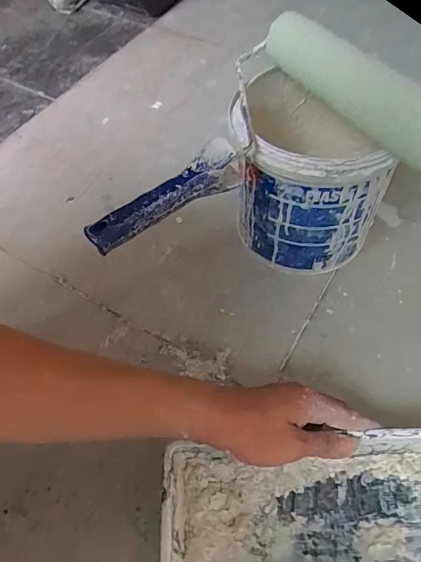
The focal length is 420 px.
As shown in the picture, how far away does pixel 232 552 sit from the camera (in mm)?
379

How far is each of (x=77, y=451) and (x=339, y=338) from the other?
323 millimetres

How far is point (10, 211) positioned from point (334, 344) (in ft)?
1.69

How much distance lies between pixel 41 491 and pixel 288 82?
0.54 metres

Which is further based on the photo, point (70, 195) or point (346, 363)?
point (70, 195)

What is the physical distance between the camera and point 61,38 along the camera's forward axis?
1.01m

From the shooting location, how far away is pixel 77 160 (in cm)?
72.0

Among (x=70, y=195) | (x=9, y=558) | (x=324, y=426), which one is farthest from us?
(x=70, y=195)

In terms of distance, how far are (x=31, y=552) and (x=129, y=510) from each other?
0.10 meters

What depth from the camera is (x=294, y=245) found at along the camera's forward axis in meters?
0.51

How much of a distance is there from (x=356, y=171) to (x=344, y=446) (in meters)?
0.25

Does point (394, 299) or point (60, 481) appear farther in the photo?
point (394, 299)

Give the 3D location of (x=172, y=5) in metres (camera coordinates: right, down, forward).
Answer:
(-0.095, -0.687, 1.050)

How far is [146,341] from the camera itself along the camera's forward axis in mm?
513

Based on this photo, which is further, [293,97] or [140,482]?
[293,97]

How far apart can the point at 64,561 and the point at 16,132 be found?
67.7 centimetres

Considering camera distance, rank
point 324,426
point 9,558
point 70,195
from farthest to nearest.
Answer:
point 70,195
point 9,558
point 324,426

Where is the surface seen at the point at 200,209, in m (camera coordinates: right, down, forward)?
(-0.015, -0.104, 0.616)

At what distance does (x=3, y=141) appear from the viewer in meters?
0.75

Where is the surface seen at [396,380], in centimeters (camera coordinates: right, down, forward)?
(21.1, 11.3, 47.8)

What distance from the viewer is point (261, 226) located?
0.51 metres

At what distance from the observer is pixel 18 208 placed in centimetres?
65.2

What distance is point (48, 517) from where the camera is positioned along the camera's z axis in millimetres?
417
